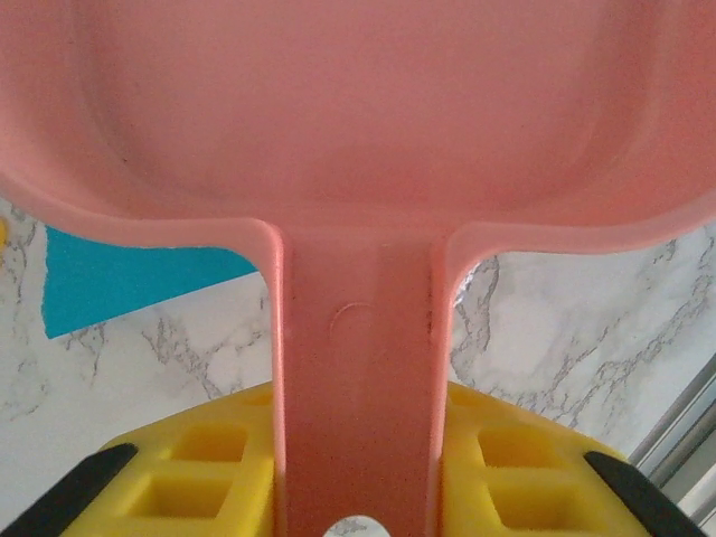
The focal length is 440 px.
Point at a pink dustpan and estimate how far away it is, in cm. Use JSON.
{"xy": [369, 145], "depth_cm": 10.5}
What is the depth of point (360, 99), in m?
0.104
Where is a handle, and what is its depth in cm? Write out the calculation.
Location: (364, 310)
Endpoints: (363, 231), (363, 514)
Span in pixels = 514 − 231 = 283 px
Actual span ≈ 4.5 cm
Depth = focal length × actual span ÷ span in pixels = 440 × 4.5 ÷ 283 = 7.0 cm
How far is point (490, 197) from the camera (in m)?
0.104
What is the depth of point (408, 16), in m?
0.103
